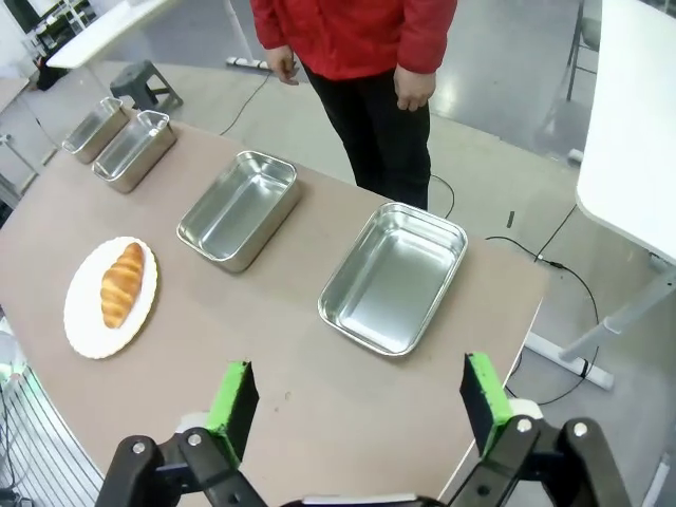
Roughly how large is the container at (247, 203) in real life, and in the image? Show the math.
Physical size ~ 18.8 cm
Edge pixels: (205, 256), (278, 160)
Apparent size = sqrt((278 - 205)**2 + (256 - 160)**2) = 121 px
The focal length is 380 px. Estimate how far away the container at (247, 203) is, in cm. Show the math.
Distance from the camera = focal length * physical size / apparent size = 380 * 18.8 / 121 = 59.0 cm
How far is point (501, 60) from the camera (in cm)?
200.1
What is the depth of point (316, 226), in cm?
56.4
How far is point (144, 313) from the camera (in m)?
0.535
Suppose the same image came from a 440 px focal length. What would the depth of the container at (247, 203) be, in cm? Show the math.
Distance from the camera = focal length * physical size / apparent size = 440 * 18.8 / 121 = 68.4 cm
